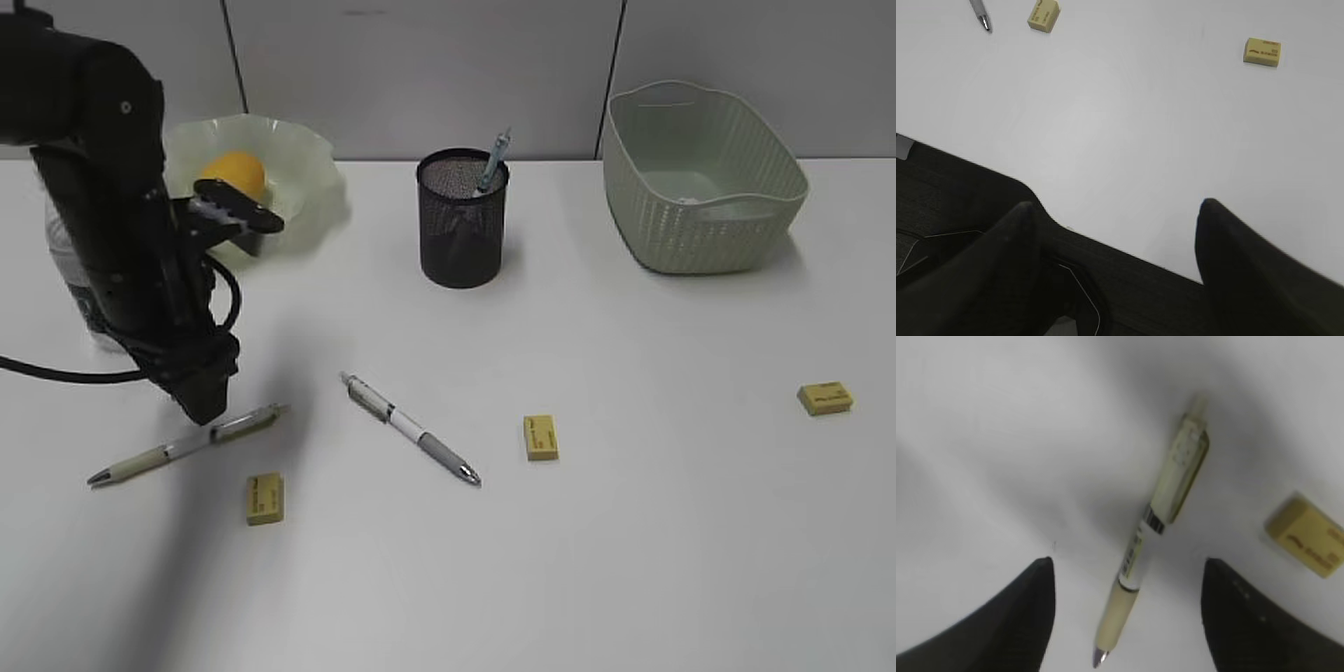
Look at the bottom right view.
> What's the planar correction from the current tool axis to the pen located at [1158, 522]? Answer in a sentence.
It needs 1.5 centimeters right and 0.6 centimeters up.
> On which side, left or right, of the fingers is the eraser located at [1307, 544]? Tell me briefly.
Should be right.
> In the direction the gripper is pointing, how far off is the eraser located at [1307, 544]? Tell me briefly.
Around 3.9 centimeters to go.
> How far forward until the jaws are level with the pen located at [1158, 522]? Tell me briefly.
Around 4.2 centimeters forward.
